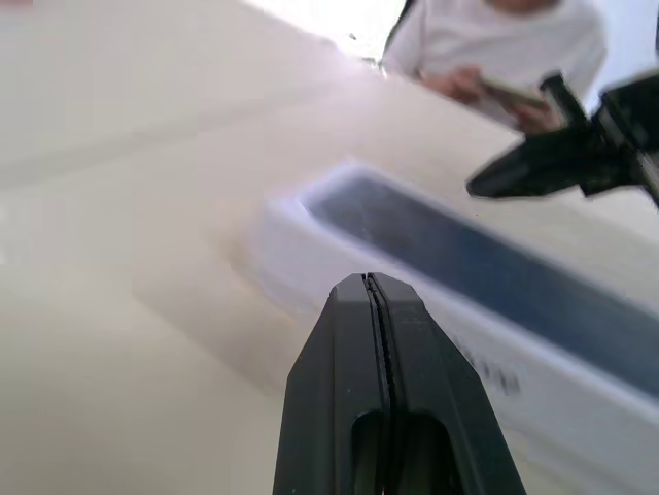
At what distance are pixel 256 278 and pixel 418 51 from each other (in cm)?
90.3

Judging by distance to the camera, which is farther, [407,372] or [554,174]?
[554,174]

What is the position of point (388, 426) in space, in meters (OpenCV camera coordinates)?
(0.008, 0.026, 0.059)

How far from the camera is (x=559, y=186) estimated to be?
20.5cm

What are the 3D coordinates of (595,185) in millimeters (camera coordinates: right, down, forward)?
(143, -36, 216)

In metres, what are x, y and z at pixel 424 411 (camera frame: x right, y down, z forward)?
(0.013, 0.023, 0.057)

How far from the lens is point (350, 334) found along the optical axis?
0.226 feet

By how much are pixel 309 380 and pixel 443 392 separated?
21mm

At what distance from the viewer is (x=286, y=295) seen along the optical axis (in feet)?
0.509

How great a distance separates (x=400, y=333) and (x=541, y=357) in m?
0.083

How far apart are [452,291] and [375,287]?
0.095m

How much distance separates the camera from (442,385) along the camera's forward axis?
0.061 m

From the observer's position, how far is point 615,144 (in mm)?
202

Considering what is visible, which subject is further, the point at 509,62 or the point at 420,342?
the point at 509,62

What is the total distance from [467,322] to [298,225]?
6.7cm

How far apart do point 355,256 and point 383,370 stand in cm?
8.0

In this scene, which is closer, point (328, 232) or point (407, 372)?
point (407, 372)

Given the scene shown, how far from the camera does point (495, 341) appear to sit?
13.0cm

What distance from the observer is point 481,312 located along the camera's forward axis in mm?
136

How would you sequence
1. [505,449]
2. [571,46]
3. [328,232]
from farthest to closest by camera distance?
1. [571,46]
2. [328,232]
3. [505,449]

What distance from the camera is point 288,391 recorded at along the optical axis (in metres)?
0.065

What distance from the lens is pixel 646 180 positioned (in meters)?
0.196

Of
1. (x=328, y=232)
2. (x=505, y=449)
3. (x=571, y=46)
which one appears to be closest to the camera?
(x=505, y=449)
